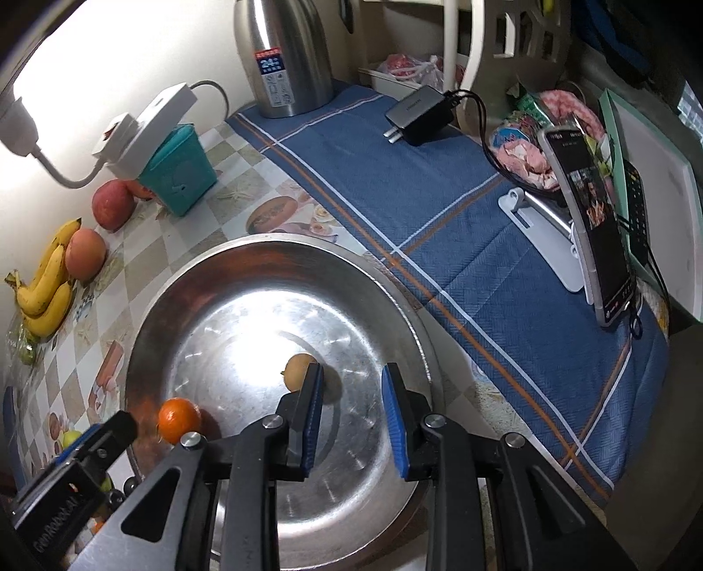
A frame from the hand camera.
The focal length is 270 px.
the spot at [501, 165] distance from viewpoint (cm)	22.3
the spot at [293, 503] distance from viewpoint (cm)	14.2
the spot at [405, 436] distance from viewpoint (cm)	7.1
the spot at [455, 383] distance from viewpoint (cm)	16.2
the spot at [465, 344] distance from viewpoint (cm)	17.2
